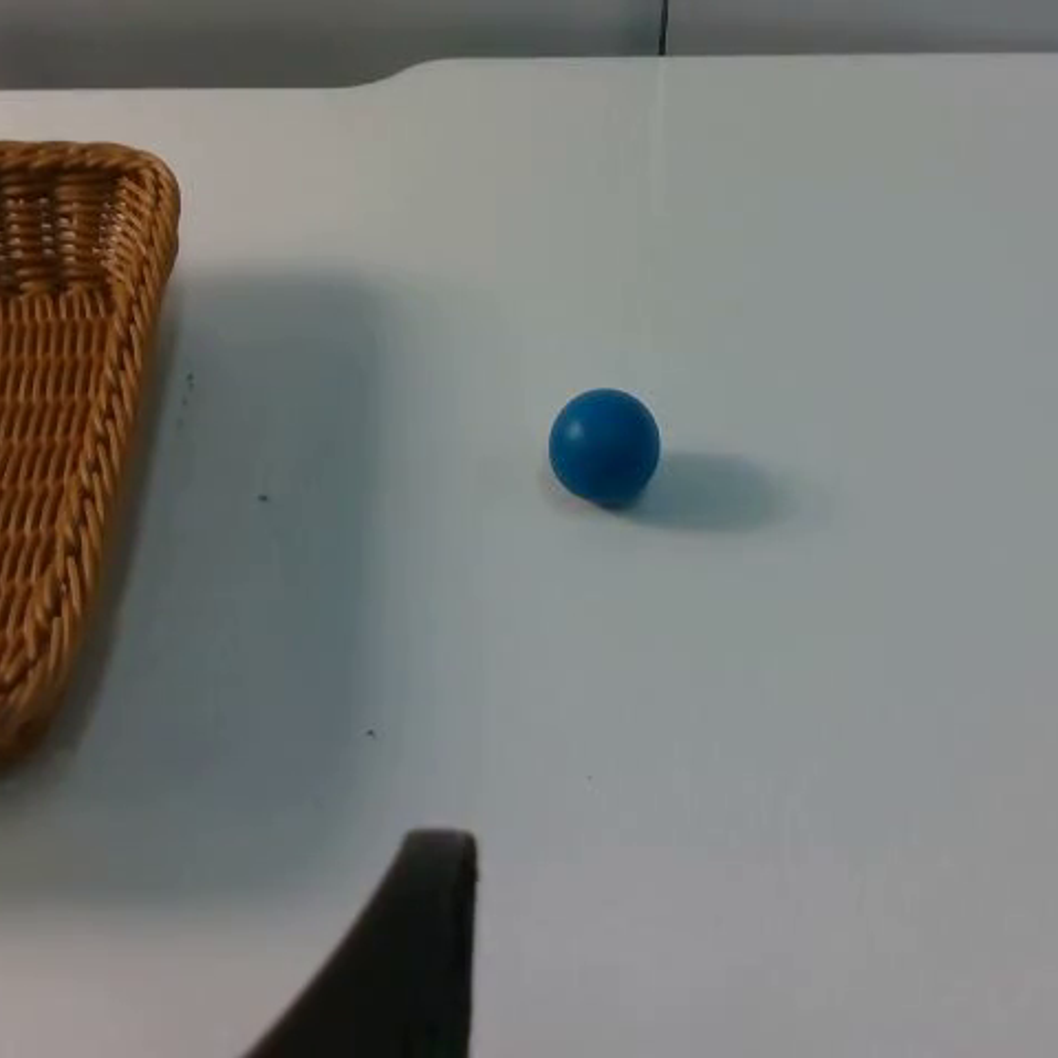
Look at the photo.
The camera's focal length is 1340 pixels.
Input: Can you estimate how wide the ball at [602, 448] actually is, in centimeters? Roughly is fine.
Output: roughly 4cm
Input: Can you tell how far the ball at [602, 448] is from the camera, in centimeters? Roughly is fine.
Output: roughly 49cm
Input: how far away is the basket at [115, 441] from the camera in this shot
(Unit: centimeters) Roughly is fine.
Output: roughly 48cm
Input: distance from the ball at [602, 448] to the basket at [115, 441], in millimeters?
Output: roughly 175mm
